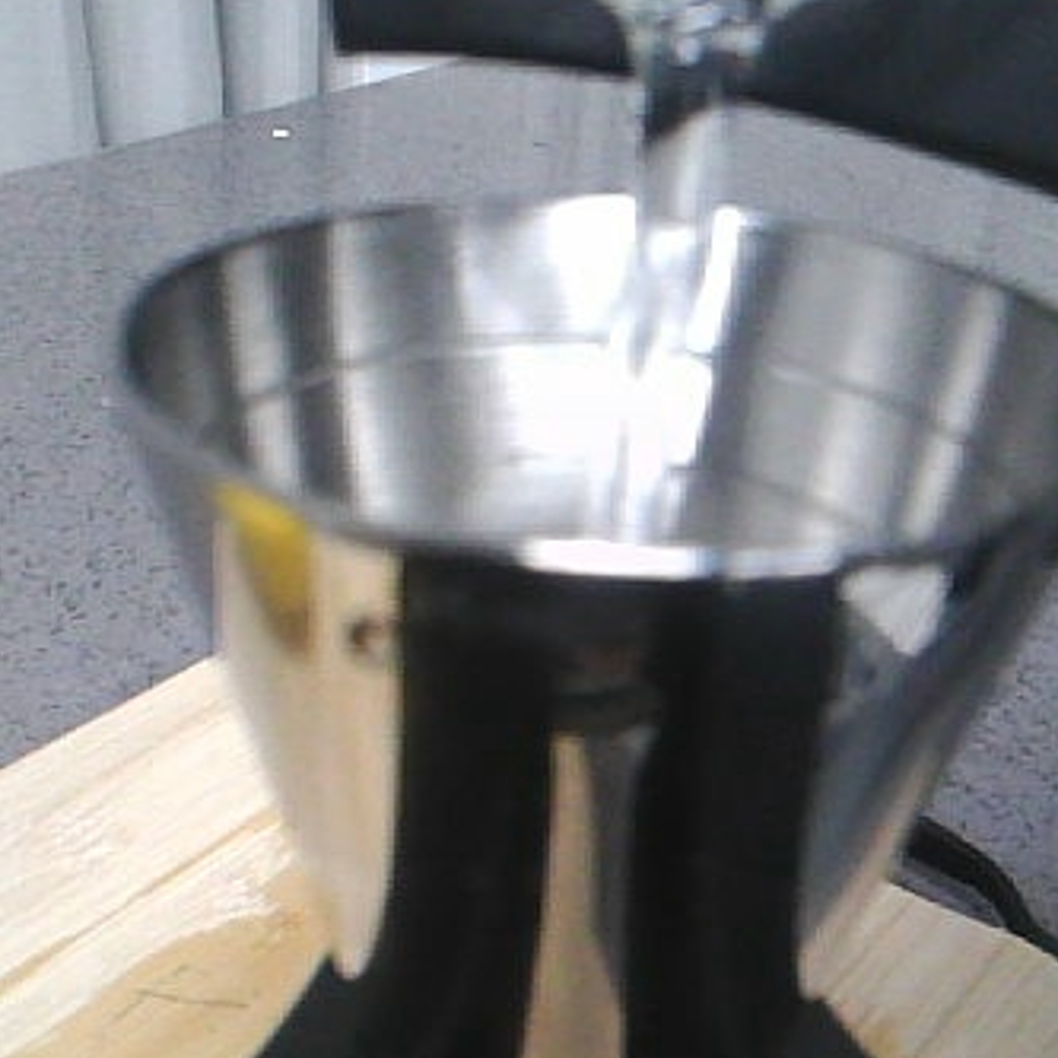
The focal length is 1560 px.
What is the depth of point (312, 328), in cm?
10.7
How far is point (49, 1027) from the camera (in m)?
0.28
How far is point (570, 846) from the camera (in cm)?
6.6
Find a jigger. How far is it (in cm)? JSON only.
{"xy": [598, 779], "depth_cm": 6.3}
